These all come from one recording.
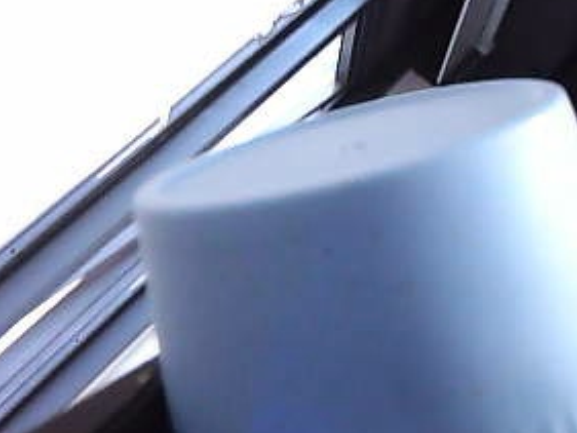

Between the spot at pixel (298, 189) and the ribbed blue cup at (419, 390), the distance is 2 centimeters.
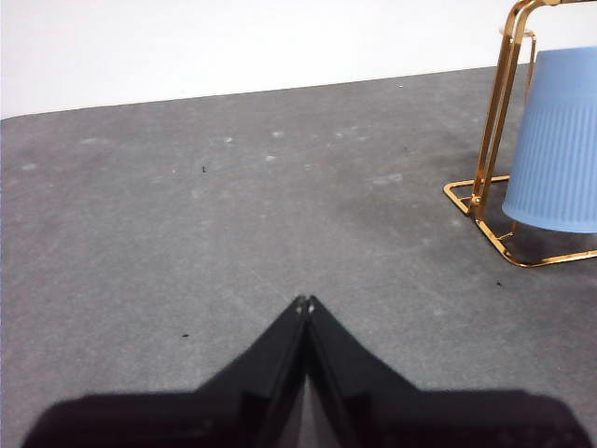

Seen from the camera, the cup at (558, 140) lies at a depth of 26 centimeters.
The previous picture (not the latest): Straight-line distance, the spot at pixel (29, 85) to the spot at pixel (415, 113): 110 centimeters.
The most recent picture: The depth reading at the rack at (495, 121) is 33 centimeters.
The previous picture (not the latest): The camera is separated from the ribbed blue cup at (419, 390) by 9 centimeters.
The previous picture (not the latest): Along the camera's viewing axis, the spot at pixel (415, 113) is 11 centimeters out.
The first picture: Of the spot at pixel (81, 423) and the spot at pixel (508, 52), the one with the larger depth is the spot at pixel (508, 52).
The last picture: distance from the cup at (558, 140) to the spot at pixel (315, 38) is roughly 50 centimeters
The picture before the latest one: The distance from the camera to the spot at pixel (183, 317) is 10 centimeters.
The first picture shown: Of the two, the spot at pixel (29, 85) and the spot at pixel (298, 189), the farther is the spot at pixel (29, 85).
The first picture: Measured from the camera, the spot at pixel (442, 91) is 12 centimeters away.
